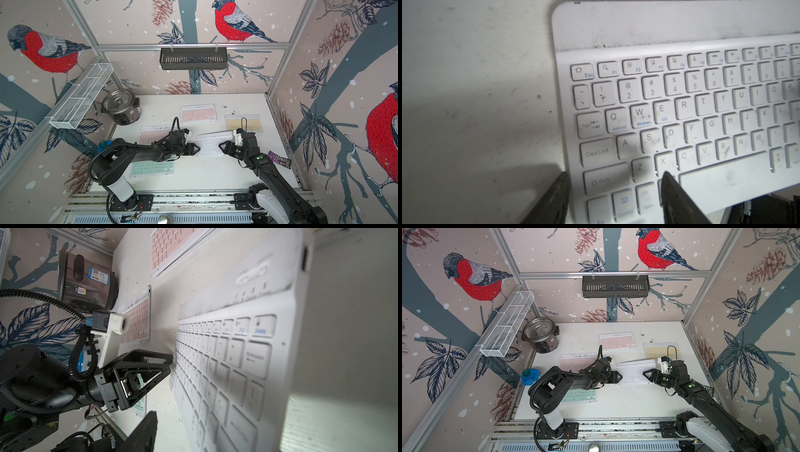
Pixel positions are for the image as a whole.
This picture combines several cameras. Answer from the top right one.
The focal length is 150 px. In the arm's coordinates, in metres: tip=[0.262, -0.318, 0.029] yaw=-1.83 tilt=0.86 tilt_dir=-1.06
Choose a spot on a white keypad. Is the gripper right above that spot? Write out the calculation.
White keypad: at (692, 108)
Going straight down, the gripper lands at: (613, 178)
Gap right in the image ~ 0.051 m
Gap up in the image ~ 0.039 m
Image right, in the arm's axes = (cos(yaw), sin(yaw)) = (cos(-1.83), sin(-1.83)) = (-0.256, -0.967)
Image up, in the arm's axes = (-sin(yaw), cos(yaw)) = (0.967, -0.256)
Move = gap right * image right + gap up * image up = 0.051 * (-0.256, -0.967) + 0.039 * (0.967, -0.256) = (0.025, -0.059) m
Goal = tip + move = (0.262, -0.318) + (0.025, -0.059) = (0.287, -0.377) m
Length of the move = sqrt(0.025**2 + (-0.059)**2) = 0.064 m
Lined up (within 0.02 m)? 0.064 >= 0.02, so no
